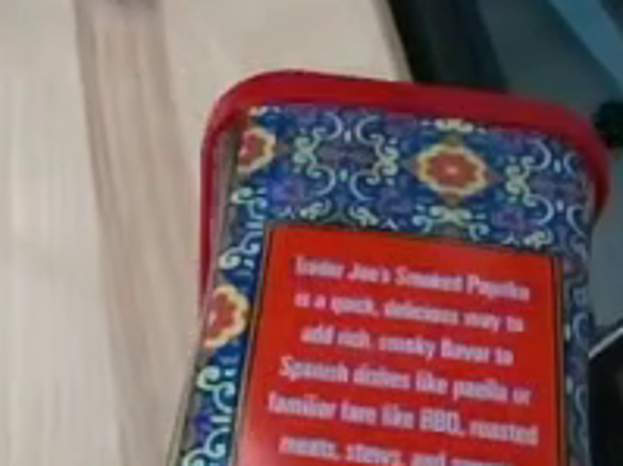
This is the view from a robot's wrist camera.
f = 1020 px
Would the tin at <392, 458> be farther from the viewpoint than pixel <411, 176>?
No.
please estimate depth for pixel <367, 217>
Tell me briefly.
Maybe 110 millimeters.
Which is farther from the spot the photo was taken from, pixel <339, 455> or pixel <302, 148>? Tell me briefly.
Pixel <302, 148> is the farther one.
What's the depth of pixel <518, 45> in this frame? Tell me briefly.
Pixel <518, 45> sits about 1743 millimeters away.
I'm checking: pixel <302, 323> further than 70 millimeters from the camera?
Yes.
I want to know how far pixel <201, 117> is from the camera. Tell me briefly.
274 millimeters from the camera.
